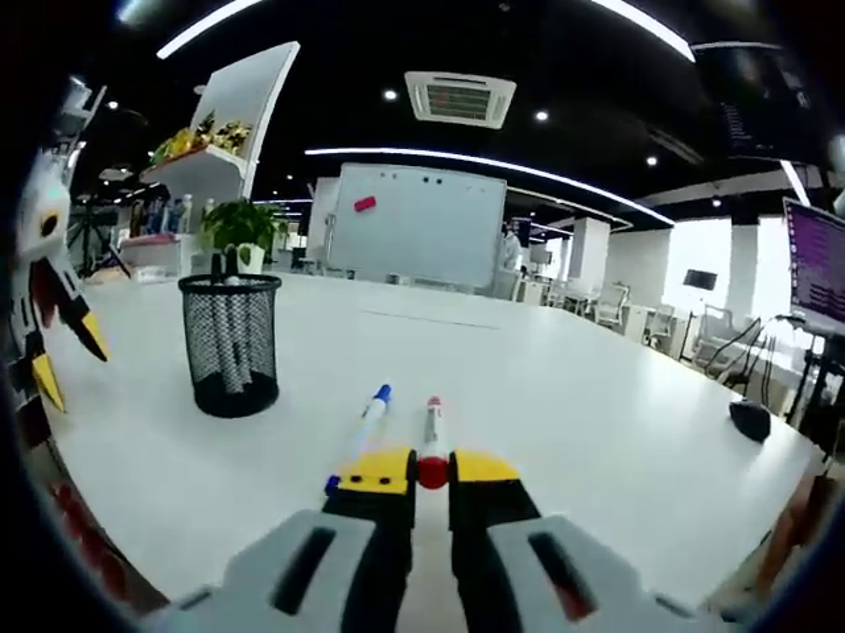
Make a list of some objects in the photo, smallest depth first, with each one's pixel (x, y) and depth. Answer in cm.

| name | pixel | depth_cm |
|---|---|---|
| black mesh pen holder | [229, 322] | 14.3 |
| blue whiteboard marker | [376, 406] | 19.2 |
| green potted plant | [244, 226] | 73.7 |
| whiteboard | [412, 222] | 135.8 |
| office chair | [608, 309] | 330.7 |
| office chair | [658, 330] | 342.5 |
| computer monitor | [539, 255] | 589.4 |

